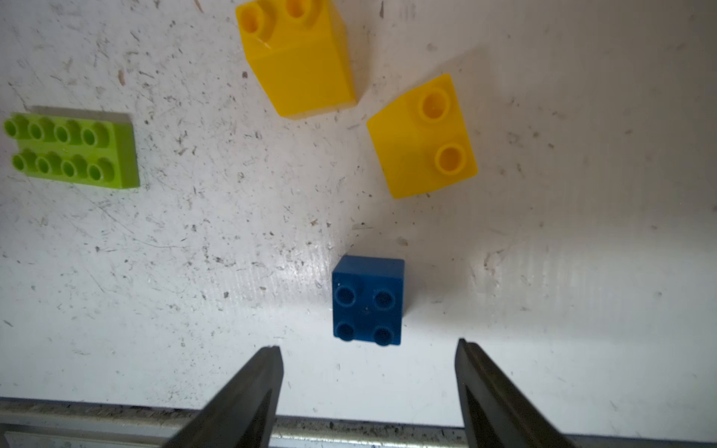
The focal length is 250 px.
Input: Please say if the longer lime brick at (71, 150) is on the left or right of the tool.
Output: Pretty sure it's left.
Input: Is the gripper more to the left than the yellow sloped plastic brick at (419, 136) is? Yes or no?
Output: yes
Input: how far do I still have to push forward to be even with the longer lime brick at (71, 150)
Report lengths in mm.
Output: Estimated 66 millimetres.
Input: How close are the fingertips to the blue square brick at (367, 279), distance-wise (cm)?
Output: My estimate: 3.0 centimetres.
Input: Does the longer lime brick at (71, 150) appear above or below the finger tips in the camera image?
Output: In the camera image, the longer lime brick at (71, 150) is above the finger tips.
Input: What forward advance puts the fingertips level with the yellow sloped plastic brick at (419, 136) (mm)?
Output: 26 millimetres ahead.
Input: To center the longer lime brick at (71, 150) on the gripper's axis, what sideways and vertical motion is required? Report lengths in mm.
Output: The gripper should go 152 millimetres left and 60 millimetres up.
